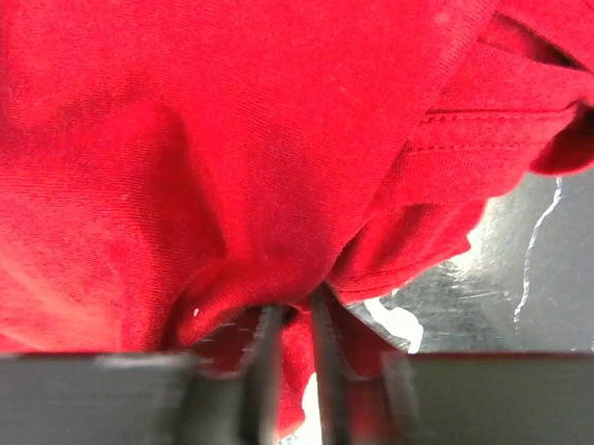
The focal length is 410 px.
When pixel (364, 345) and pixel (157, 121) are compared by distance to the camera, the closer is pixel (364, 345).
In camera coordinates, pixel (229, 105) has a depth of 108 mm.
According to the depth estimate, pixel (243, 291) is 116 mm from the camera.
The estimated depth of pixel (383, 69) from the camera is 103 mm.
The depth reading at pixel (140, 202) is 115 mm.
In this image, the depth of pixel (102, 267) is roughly 121 mm.
